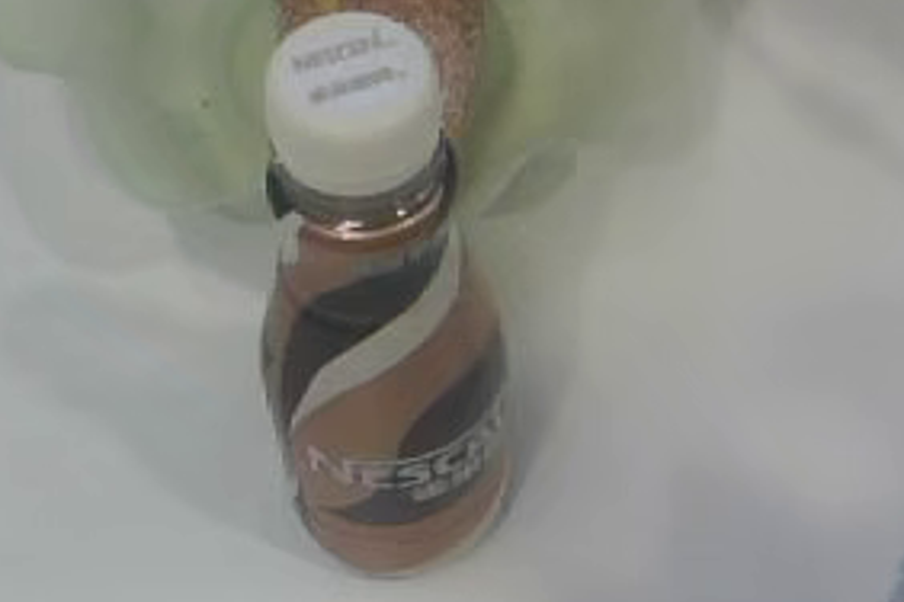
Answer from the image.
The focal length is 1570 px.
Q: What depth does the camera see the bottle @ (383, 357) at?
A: 32.5 cm
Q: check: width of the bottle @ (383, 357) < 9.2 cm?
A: yep
